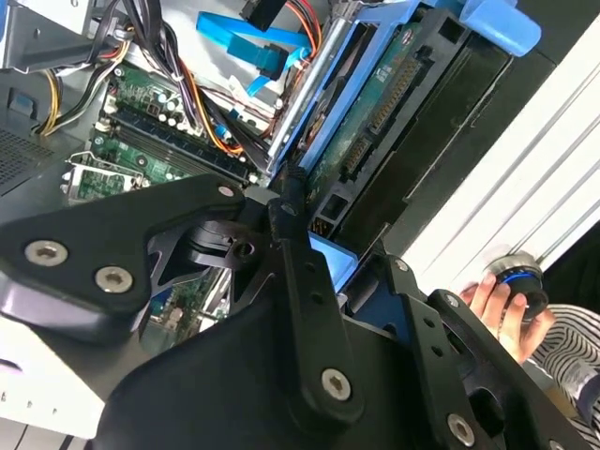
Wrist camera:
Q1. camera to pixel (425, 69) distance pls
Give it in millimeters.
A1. Looks like 109 millimeters.

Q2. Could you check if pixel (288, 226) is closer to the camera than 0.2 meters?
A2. yes

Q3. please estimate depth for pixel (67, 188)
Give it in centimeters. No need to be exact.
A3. The camera is 36 centimeters from pixel (67, 188).

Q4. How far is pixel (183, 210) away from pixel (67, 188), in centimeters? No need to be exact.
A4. It comes to 33 centimeters.

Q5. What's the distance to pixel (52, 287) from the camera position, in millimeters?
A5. Its depth is about 62 millimeters.

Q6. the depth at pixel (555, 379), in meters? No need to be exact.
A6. The depth is 0.69 meters.

